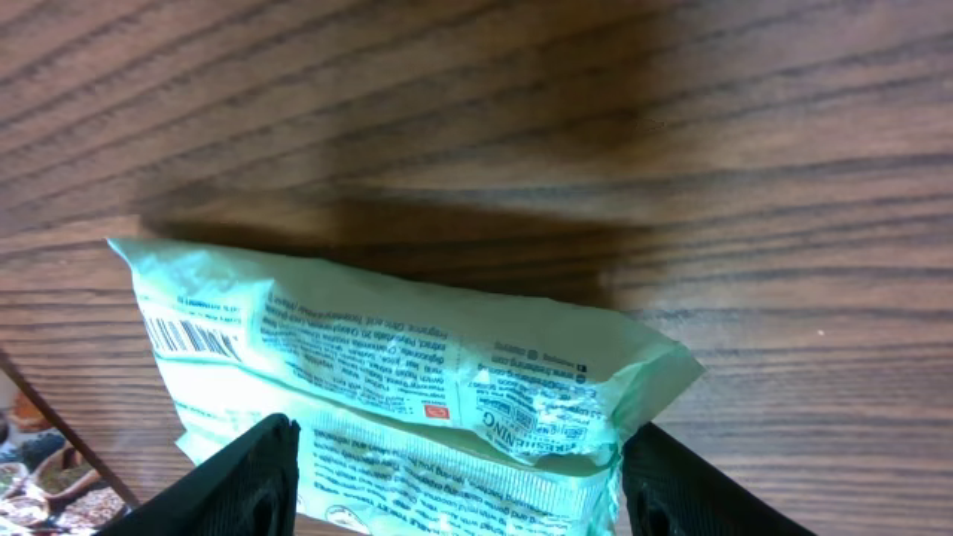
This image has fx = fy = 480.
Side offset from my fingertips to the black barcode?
6.7 centimetres to the left
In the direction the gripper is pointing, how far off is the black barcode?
2.0 centimetres
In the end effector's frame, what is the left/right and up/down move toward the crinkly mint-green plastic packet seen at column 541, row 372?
1.2 centimetres to the right and 1.9 centimetres up
